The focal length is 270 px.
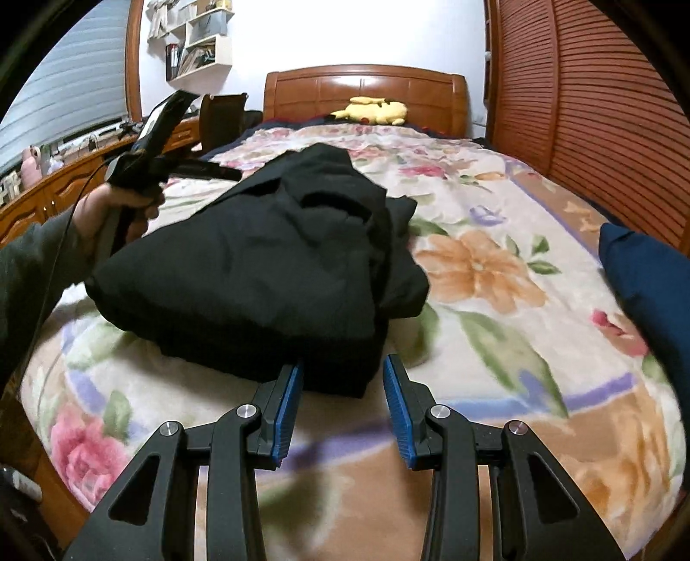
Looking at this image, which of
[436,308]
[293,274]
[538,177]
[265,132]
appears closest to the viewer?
[293,274]

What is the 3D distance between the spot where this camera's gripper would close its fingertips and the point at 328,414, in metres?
0.033

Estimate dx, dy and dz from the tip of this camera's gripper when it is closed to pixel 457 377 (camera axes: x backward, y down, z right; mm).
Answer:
(-30, 15, 72)

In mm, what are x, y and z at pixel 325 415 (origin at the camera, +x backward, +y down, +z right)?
(-141, 66, -12)

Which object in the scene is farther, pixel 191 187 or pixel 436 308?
pixel 191 187

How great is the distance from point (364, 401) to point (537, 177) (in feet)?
2.256

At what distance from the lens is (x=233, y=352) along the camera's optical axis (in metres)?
0.133

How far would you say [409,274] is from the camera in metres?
0.154

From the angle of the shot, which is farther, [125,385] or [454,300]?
[454,300]

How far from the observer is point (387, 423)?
5.38 inches

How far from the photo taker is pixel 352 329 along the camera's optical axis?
115mm

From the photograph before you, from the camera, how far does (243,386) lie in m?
0.151

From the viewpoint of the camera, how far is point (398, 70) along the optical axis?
4.640 ft

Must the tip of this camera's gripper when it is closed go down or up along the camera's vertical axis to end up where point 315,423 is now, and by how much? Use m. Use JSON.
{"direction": "down", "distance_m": 0.033}

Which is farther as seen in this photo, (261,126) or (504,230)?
(261,126)

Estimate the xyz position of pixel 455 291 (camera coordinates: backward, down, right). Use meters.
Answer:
(-0.236, -0.006, 0.102)

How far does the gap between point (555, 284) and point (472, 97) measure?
2045 millimetres

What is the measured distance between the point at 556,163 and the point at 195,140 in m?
2.319

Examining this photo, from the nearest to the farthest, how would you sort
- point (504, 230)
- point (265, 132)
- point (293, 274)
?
1. point (293, 274)
2. point (504, 230)
3. point (265, 132)

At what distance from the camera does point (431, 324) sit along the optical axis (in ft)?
0.657

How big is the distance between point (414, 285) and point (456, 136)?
1947 millimetres

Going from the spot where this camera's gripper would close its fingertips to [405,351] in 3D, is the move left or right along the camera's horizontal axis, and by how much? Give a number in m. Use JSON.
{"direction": "right", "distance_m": 0.040}

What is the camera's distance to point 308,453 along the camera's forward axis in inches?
4.79

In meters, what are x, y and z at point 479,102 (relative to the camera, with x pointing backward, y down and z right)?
(-1.447, -1.489, 1.021)

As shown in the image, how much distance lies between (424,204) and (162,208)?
49.8cm

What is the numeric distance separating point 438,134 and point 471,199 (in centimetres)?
137.8

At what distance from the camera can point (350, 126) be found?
145.4 cm
